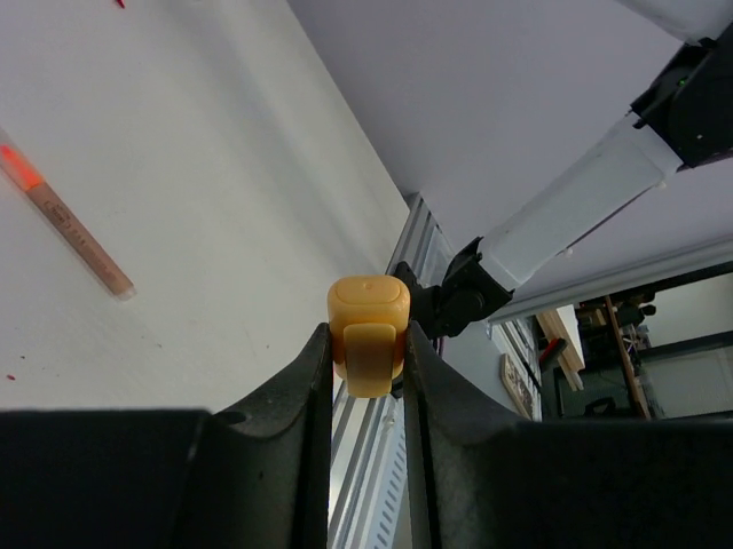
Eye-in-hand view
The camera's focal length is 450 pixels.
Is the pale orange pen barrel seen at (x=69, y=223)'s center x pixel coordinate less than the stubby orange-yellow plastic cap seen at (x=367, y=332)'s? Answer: yes
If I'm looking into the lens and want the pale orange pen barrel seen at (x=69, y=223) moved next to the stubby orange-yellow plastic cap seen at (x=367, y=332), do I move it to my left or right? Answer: left
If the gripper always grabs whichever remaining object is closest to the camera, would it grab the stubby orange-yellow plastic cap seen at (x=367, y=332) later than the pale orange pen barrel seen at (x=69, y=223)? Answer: no
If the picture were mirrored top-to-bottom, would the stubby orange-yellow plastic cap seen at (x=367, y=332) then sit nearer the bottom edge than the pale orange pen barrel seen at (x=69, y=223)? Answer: no
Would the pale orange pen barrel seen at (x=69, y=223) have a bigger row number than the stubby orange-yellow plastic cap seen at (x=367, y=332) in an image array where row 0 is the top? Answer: no
